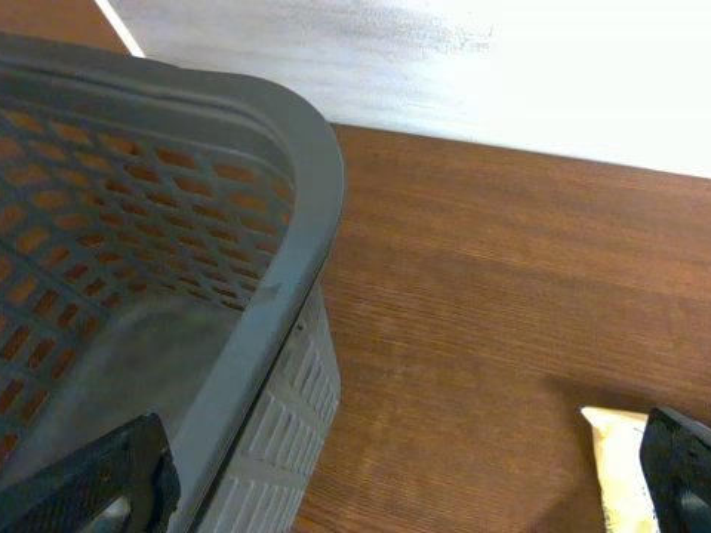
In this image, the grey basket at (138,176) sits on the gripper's left.
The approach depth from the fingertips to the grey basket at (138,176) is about 21.3 cm.
